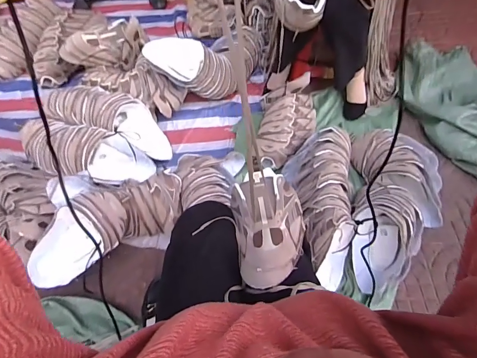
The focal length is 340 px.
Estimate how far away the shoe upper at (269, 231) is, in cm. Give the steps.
Edge pixels: (257, 171), (273, 287)
True size ≈ 24.0 cm
Size in the image = √((273 - 257)² + (287 - 171)²) = 117 px
Distance from the camera = focal length · true size / size in the image = 340 · 24.0 / 117 = 69.7 cm
